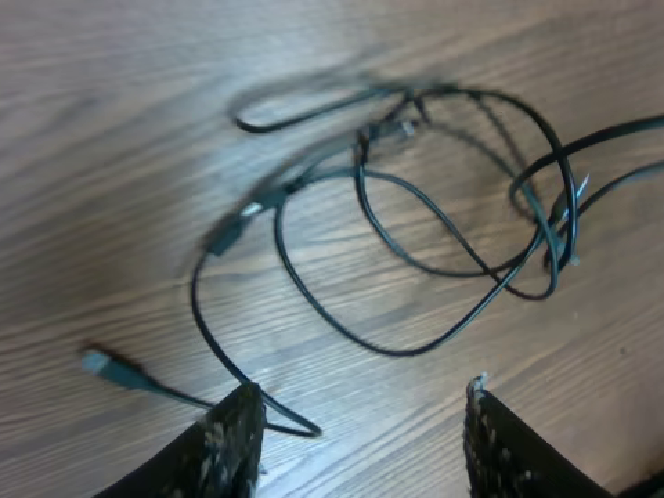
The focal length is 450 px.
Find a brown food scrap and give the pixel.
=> No brown food scrap in view, so I can't say.
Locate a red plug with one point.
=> This photo doesn't show any red plug.
